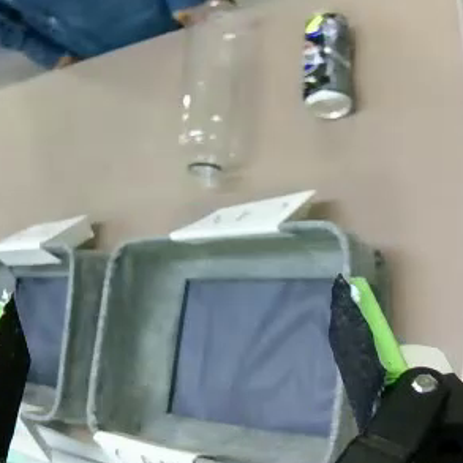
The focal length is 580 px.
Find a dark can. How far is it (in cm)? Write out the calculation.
Location: (327, 63)
Edges: (302, 66), (353, 66)
Size in the image = 353 − 302 = 51 px
True size ≈ 5.7 cm
Depth = focal length × true size ÷ size in the image = 580 × 5.7 ÷ 51 = 64.8 cm
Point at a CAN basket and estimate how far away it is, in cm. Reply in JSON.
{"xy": [264, 365], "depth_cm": 57.2}
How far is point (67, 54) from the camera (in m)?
1.069
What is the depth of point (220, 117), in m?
0.696
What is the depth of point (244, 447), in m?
0.526
